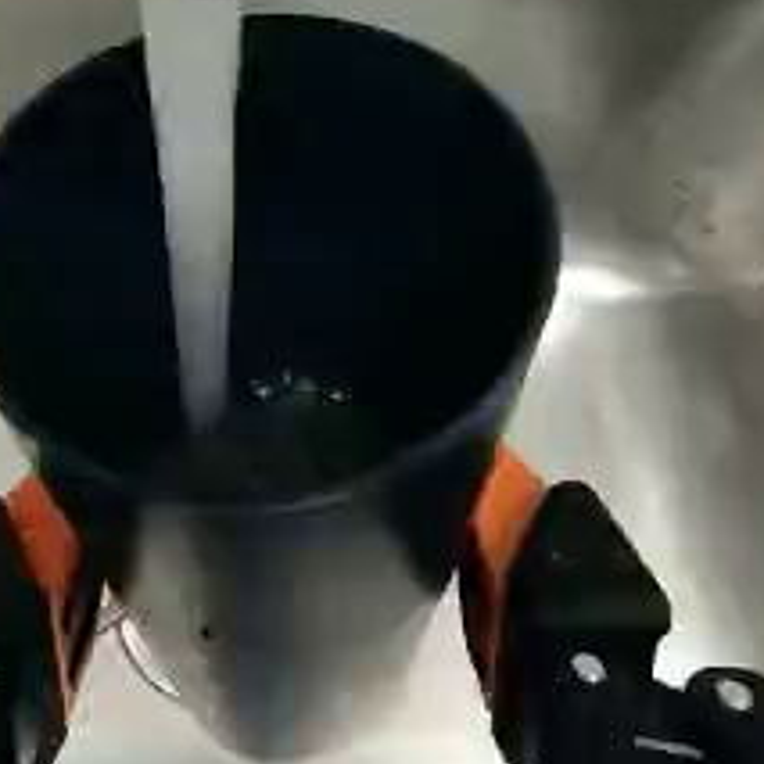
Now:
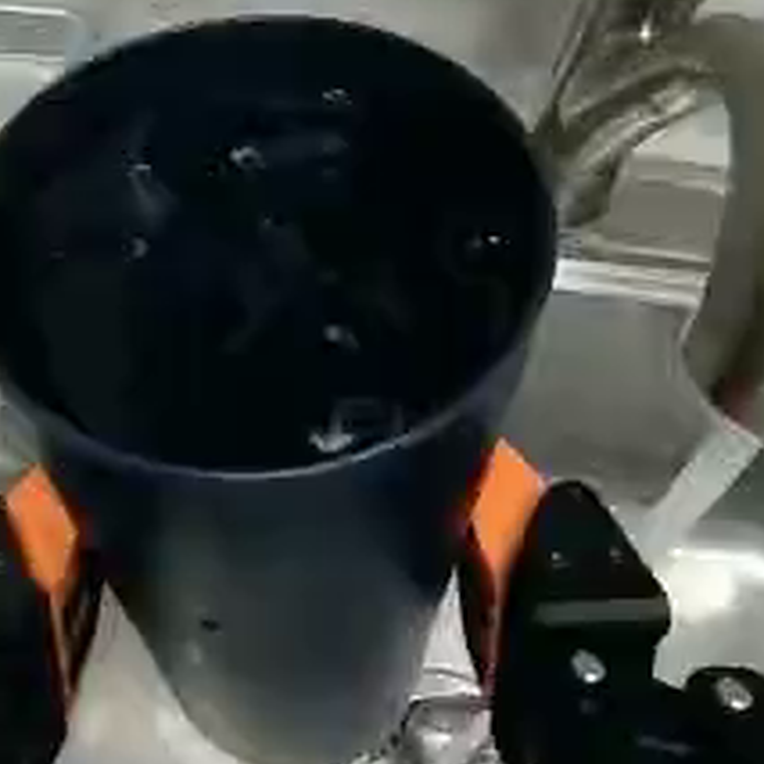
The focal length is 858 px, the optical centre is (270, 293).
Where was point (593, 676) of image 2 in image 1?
on the gripper
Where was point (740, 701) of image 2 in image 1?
on the gripper
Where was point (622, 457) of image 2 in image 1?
hidden
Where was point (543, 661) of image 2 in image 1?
on the gripper
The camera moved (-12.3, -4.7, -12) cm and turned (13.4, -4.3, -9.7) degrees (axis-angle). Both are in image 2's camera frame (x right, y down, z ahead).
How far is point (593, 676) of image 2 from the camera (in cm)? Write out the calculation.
Same point in image 1: it moves with the camera, so can't triangulate
Estimated depth ≈ 12.0 cm
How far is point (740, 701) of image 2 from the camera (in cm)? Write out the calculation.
Same point in image 1: it moves with the camera, so can't triangulate
Estimated depth ≈ 11.6 cm
